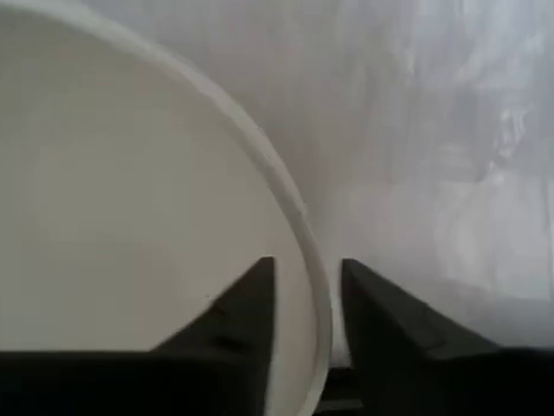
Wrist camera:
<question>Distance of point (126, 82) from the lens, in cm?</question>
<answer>12.4 cm</answer>
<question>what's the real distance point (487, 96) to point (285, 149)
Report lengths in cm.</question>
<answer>7.6 cm</answer>
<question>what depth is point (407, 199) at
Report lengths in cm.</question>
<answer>15.5 cm</answer>
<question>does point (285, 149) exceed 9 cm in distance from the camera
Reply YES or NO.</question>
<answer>YES</answer>
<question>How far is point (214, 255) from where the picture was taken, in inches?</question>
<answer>5.6 in</answer>
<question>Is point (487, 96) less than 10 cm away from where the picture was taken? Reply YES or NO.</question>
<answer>NO</answer>
